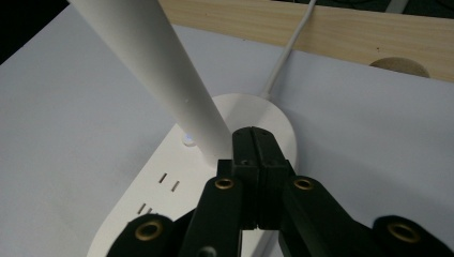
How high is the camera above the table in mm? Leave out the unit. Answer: 170
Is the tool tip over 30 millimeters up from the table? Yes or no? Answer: yes
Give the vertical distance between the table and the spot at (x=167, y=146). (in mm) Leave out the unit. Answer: 30
